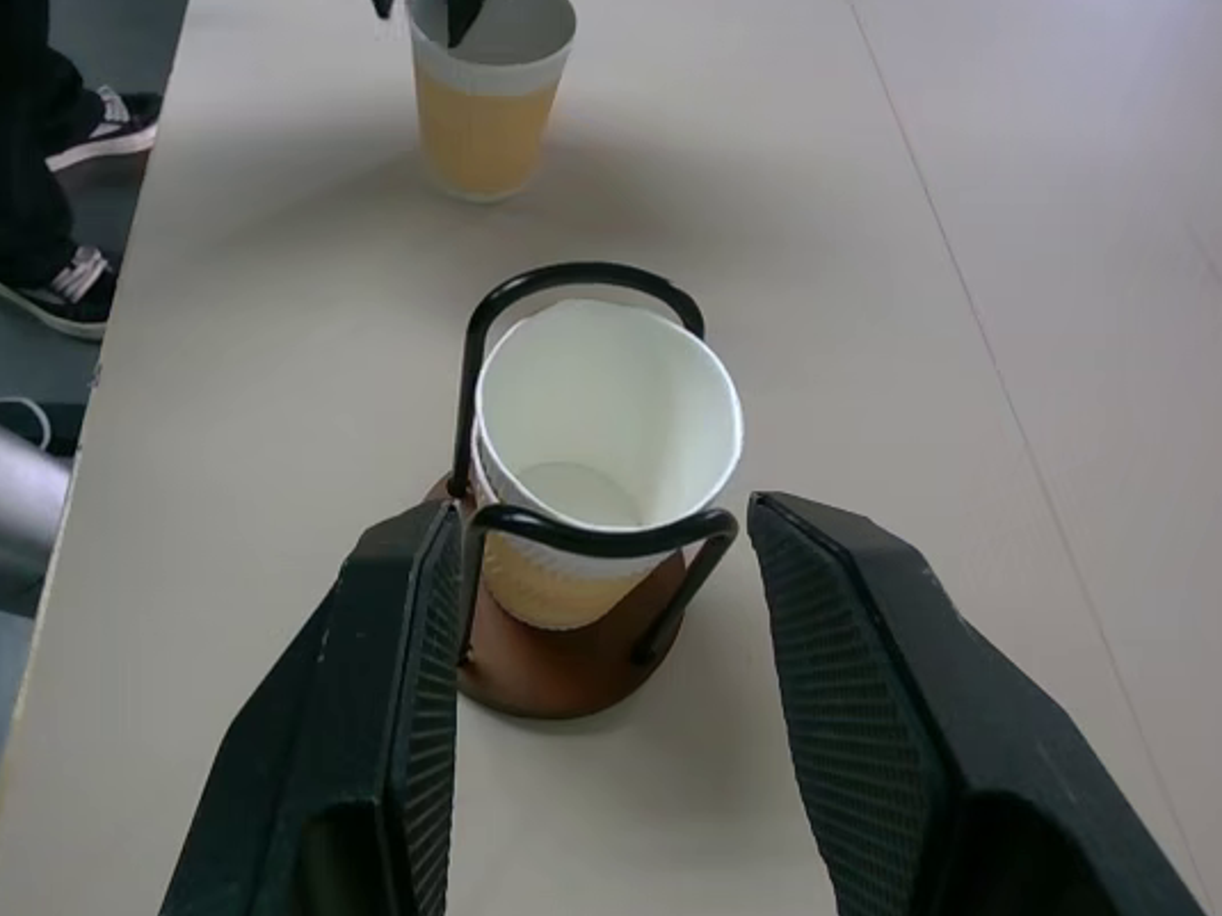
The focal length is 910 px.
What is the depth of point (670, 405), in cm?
28.1
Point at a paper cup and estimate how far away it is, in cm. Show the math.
Position in the image: (487, 92)
Opposite edges: (417, 86), (558, 81)
Size in pixels = sqrt((558 - 417)^2 + (86 - 81)^2) = 141 px
Real size ≈ 6.1 cm
Depth = focal length * real size / size in pixels = 910 * 6.1 / 141 = 39.4 cm
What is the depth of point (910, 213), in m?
0.461
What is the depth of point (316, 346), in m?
0.373
